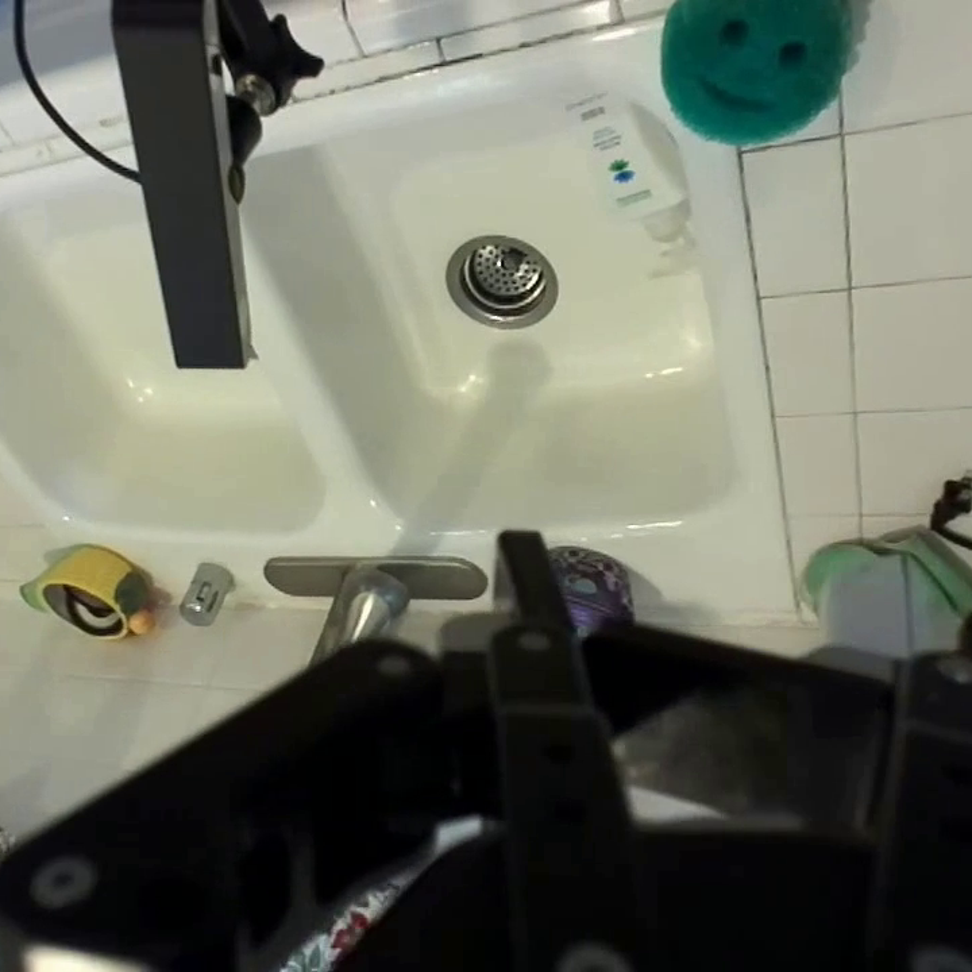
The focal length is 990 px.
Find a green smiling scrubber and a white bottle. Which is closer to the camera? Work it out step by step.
Green smiling scrubber: pixel (752, 60), depth ≈ 53.3 cm
White bottle: pixel (632, 162), depth ≈ 79.8 cm
Depths: 53.3 < 79.8
Closer to the camera: green smiling scrubber
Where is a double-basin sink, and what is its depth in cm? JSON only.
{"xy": [637, 447], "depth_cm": 96.1}
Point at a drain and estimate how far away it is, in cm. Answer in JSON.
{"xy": [505, 281], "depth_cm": 100.4}
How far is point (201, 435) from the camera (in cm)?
124.2
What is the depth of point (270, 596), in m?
1.17
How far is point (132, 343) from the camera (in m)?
1.22
